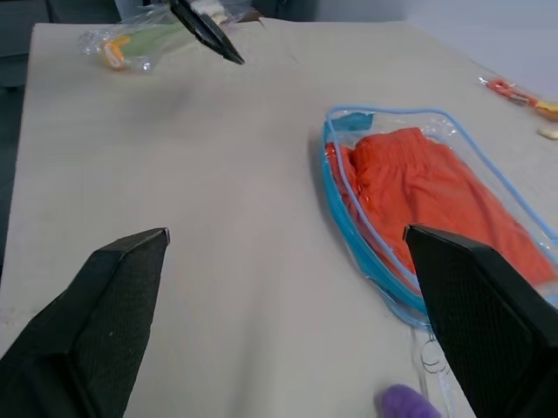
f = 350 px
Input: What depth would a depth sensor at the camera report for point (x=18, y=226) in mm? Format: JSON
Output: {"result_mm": 265}
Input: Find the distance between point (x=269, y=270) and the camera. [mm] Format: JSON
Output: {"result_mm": 274}
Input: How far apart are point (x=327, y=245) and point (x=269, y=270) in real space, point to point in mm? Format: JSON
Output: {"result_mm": 59}
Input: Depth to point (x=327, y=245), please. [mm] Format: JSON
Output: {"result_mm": 299}
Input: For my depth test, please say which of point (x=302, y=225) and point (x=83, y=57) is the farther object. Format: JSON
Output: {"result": "point (x=83, y=57)"}
